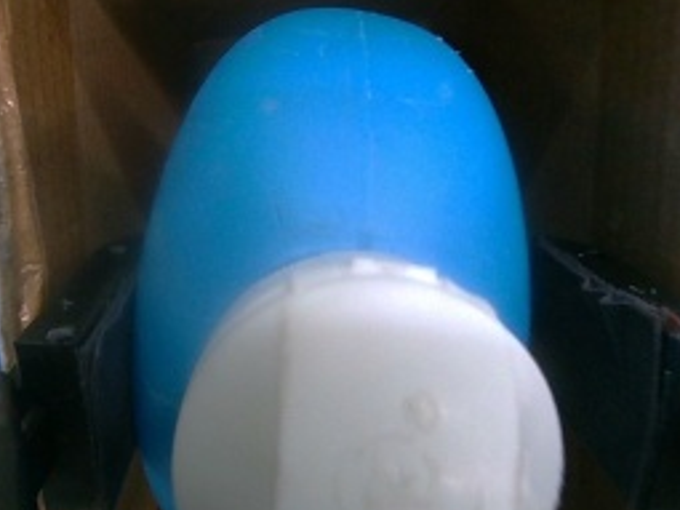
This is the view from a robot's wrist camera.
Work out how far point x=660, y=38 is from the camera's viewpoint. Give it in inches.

3.5 inches

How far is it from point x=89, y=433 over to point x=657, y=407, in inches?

2.6 inches

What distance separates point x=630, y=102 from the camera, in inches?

3.2 inches

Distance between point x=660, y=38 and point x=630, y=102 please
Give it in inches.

0.6 inches

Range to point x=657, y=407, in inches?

2.8 inches

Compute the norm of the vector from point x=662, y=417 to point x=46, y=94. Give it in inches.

3.6 inches

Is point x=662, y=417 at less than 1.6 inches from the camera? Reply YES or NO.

NO

